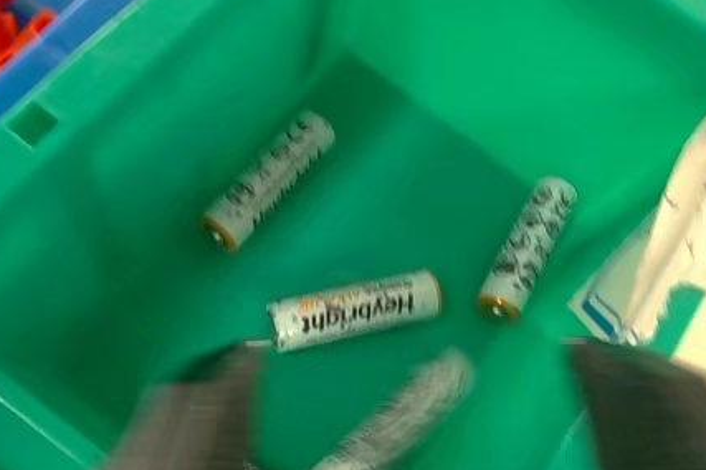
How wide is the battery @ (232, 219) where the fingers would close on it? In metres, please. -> Approximately 0.013 m
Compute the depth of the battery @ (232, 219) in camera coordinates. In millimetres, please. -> Approximately 210 mm
